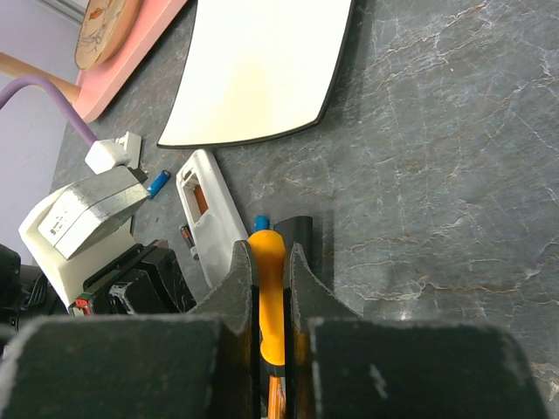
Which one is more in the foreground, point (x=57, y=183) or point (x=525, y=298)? point (x=525, y=298)
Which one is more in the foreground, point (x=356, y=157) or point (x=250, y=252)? point (x=250, y=252)
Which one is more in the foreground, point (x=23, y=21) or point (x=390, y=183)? point (x=390, y=183)
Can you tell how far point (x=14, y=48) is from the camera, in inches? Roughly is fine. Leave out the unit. 28
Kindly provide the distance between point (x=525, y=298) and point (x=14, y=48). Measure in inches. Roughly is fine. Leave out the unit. 37
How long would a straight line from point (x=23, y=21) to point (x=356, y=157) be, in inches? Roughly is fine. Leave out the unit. 34
